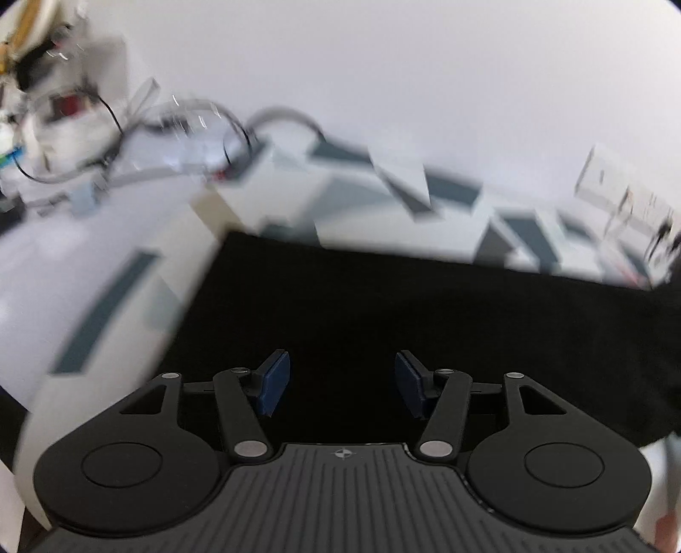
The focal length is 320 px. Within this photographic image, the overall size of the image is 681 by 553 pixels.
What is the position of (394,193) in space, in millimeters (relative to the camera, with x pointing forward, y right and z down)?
(394, 66, -114)

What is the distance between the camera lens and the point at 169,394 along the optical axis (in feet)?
0.261

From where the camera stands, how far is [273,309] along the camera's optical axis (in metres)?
0.238

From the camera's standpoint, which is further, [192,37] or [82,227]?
[192,37]

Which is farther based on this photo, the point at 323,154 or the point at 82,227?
the point at 323,154

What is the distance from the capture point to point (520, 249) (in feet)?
1.169

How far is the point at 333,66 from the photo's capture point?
42.2cm

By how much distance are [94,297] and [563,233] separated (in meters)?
0.608

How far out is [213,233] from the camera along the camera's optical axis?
0.955ft

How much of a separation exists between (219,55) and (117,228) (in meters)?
0.383

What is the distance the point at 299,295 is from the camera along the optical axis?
0.251m

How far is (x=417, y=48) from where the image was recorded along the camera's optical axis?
14.88 inches

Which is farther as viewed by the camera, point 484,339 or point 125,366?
point 484,339

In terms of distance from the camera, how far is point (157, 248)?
0.258 metres

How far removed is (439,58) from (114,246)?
19.37 inches

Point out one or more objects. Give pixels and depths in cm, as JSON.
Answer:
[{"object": "white wall", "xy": [383, 64], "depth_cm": 40.7}, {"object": "black garment", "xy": [426, 306], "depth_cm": 26.2}, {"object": "white table", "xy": [107, 340], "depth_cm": 18.6}]

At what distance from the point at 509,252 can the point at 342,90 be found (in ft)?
1.152

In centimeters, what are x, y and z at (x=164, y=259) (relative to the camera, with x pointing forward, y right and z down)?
(25.2, -15.8, -2.1)
